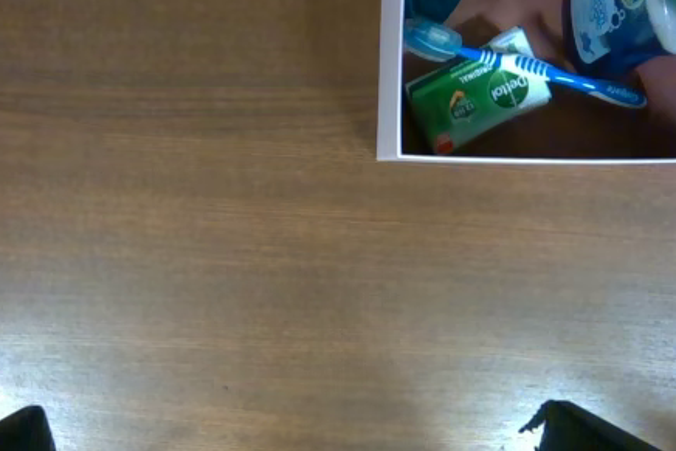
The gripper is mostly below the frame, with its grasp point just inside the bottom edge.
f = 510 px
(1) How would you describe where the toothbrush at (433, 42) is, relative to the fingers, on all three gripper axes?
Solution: right 8.5 centimeters, up 5.2 centimeters, forward 27.9 centimeters
